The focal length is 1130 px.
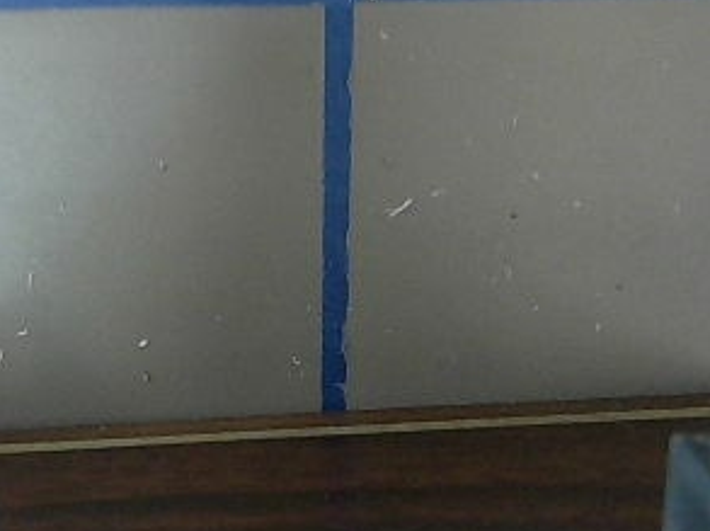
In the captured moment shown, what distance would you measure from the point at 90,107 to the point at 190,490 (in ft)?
0.441

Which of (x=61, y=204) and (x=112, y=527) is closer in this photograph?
(x=112, y=527)

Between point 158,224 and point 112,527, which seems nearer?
point 112,527

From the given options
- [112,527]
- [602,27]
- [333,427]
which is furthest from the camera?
[333,427]

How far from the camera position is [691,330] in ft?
1.434

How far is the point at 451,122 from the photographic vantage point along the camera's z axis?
0.398 meters

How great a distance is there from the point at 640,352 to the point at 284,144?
156 millimetres

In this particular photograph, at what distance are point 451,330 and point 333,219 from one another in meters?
0.063

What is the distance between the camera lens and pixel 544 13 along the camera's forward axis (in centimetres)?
38.8

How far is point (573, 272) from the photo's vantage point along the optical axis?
42.4 centimetres

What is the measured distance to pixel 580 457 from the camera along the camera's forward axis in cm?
41.1

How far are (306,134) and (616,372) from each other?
0.150 m

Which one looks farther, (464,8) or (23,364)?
(23,364)

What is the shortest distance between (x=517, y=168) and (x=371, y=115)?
0.056 metres

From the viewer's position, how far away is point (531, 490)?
0.392 metres

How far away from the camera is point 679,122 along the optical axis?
0.406 meters

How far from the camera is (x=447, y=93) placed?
1.293ft

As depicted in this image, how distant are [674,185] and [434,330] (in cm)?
10.0

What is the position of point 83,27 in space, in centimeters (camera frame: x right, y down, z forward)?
(-9.1, -8.0, 37.2)

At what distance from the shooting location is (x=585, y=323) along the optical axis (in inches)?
17.01

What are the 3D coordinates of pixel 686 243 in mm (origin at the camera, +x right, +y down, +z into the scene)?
(119, -8, 424)

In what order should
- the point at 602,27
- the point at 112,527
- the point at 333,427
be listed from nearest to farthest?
the point at 112,527
the point at 602,27
the point at 333,427

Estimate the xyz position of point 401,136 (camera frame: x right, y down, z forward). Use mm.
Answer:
(16, -45, 398)
